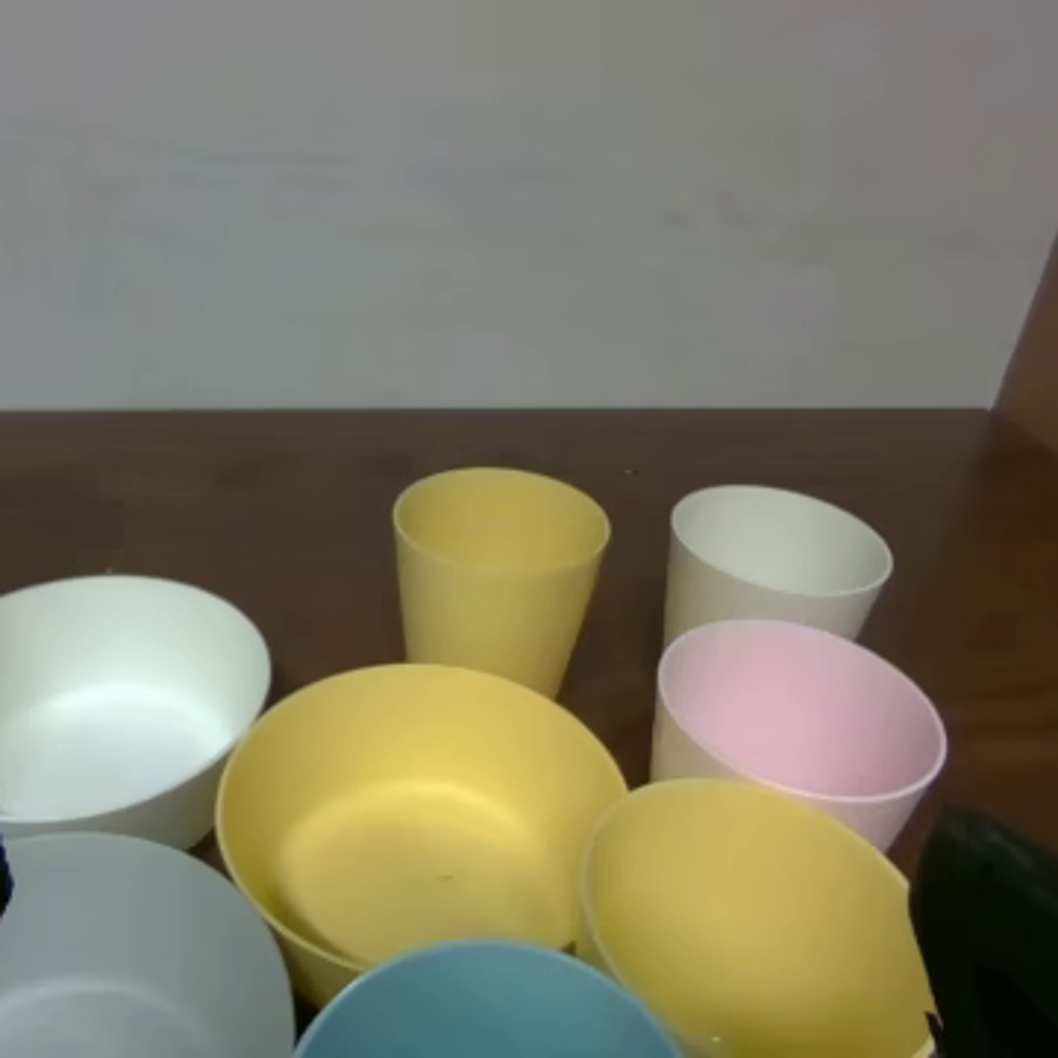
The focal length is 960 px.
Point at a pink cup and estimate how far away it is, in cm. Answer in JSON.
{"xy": [794, 715], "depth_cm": 30.6}
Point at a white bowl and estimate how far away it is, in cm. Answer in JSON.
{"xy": [77, 700], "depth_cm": 35.6}
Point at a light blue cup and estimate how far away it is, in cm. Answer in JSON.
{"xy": [474, 997], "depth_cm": 19.3}
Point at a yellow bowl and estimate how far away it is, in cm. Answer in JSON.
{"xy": [415, 789], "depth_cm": 33.3}
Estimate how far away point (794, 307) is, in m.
0.646
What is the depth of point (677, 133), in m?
0.577
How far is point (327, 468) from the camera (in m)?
0.552
